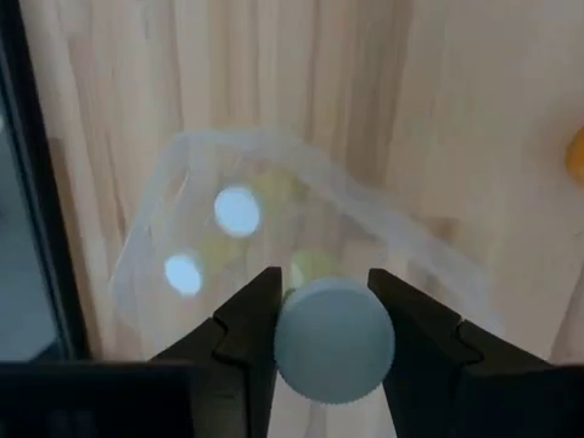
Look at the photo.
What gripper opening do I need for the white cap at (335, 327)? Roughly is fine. 1 inch.
